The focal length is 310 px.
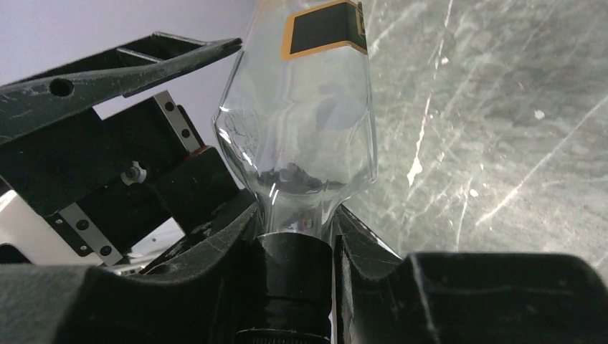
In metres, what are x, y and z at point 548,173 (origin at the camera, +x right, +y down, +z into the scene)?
(0.196, 0.002, 0.251)

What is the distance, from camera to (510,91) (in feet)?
0.890

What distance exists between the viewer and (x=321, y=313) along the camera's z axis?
3.68 inches

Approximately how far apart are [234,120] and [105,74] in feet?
0.229

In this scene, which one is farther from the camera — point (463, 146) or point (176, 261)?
point (463, 146)

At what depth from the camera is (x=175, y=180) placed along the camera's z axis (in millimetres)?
201

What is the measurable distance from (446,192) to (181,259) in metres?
0.325

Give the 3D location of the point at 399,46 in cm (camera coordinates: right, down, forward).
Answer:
(11.1, -15.4, 38.3)

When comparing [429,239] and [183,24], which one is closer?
[429,239]

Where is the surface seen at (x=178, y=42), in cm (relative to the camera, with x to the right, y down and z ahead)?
(-7.1, -6.9, 16.8)

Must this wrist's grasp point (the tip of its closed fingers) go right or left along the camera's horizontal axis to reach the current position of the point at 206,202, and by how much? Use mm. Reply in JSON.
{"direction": "left", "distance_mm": 66}

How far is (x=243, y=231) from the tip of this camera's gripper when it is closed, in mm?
50

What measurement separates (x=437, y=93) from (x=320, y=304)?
0.309 metres

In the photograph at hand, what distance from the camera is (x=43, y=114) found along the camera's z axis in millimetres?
137

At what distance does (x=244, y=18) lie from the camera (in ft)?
2.329

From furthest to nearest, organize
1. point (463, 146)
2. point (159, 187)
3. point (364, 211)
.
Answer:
point (364, 211), point (463, 146), point (159, 187)

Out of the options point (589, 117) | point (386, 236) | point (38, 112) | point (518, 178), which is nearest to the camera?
point (38, 112)

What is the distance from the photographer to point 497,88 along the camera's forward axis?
0.280 m

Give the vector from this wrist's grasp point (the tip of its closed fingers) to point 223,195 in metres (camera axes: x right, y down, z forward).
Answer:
(-0.056, -0.001, 0.075)

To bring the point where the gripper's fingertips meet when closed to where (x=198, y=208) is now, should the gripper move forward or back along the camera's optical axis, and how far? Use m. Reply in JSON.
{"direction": "forward", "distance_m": 0.063}

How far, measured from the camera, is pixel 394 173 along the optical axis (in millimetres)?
416

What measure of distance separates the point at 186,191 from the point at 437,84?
0.921 feet

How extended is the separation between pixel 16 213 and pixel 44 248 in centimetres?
2.3

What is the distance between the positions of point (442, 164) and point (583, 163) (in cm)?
12.9

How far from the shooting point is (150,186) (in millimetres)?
195

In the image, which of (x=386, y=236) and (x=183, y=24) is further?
(x=183, y=24)

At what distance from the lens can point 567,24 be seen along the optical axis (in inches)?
9.03
